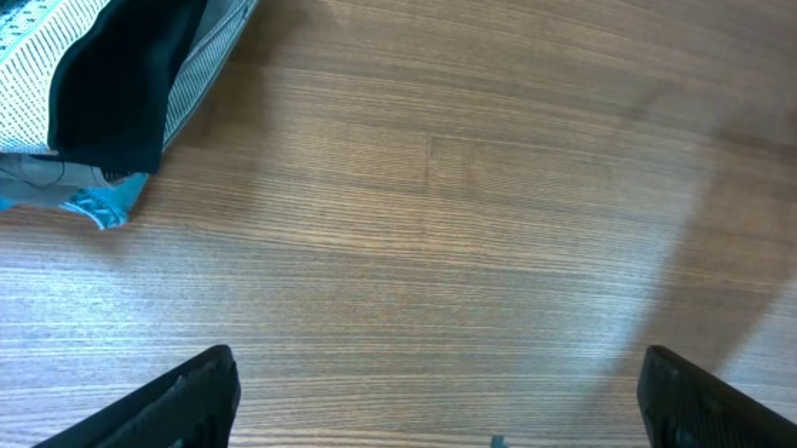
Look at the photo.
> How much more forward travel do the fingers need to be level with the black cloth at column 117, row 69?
5.7 in
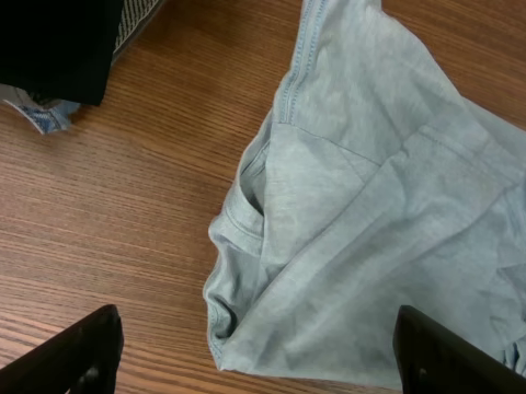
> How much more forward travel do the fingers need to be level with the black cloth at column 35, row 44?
1.9 in
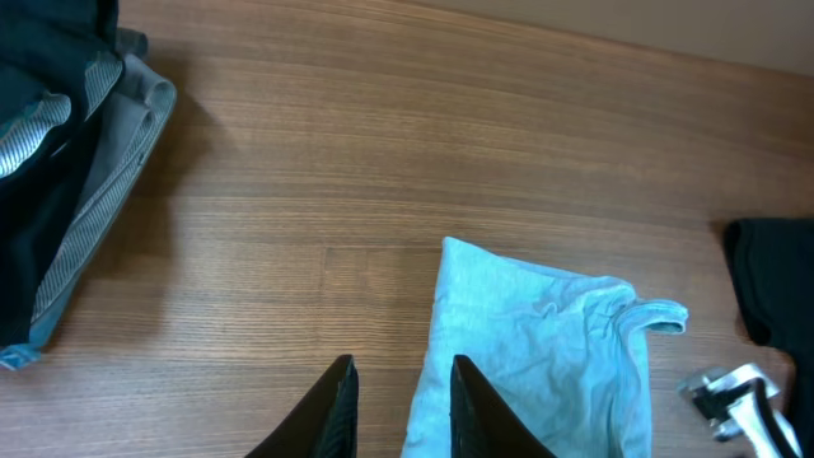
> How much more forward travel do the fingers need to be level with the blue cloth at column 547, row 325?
8.8 in
